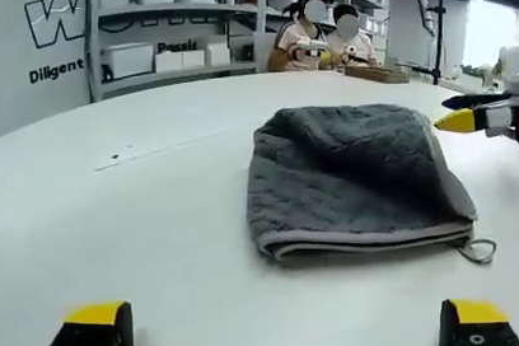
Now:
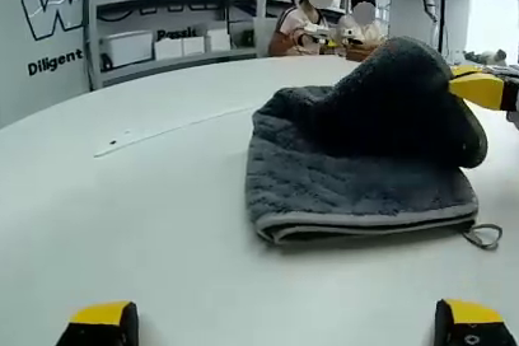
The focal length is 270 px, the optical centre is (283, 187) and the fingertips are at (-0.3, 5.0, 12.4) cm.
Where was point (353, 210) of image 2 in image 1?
[350, 227]
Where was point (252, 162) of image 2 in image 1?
[253, 180]
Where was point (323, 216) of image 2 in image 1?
[322, 234]
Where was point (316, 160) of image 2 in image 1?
[314, 179]
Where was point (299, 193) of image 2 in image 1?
[299, 211]
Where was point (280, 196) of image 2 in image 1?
[281, 214]
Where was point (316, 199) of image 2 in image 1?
[314, 216]
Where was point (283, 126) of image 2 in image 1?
[283, 145]
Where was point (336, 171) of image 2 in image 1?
[334, 189]
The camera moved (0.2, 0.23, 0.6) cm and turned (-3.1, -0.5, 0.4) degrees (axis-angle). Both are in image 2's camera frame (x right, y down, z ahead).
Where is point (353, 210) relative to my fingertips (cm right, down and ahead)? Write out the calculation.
In image 1: (350, 227)
Lens distortion: small
Corrected for the turn = (350, 227) rotated by (3.1, 0.5, -0.4) degrees = (352, 212)
Parallax in y = 212 − 210 = 2 px, too small to triangulate
Depth by eye ≈ 16.6 cm
Right of the camera = (x − centre x) × depth ÷ focal length = (353 − 283) × 16.6 ÷ 270 = 4.3 cm
Down from the camera = (y − centre y) × depth ÷ focal length = (210 − 187) × 16.6 ÷ 270 = 1.4 cm
From the fingertips = (right, down, depth) − fingertips = (4.3, 1.4, 16.6) − (-0.3, 5.0, 12.4) = (4.6, -3.6, 4.2) cm
Between the fingers? no
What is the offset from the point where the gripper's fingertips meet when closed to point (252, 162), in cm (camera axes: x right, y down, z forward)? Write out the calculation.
In image 1: (253, 180)
Lens distortion: small
Corrected for the turn = (253, 180) rotated by (3.1, 0.5, -0.4) degrees = (255, 166)
Parallax in y = 166 − 162 = 4 px, too small to triangulate
Depth by eye ≈ 21.6 cm
Right of the camera = (x − centre x) × depth ÷ focal length = (252 − 283) × 21.6 ÷ 270 = -2.5 cm
Down from the camera = (y − centre y) × depth ÷ focal length = (162 − 187) × 21.6 ÷ 270 = -2.0 cm
From the fingertips = (right, down, depth) − fingertips = (-2.5, -2.0, 21.6) − (-0.3, 5.0, 12.4) = (-2.2, -7.0, 9.2) cm
Between the fingers? no
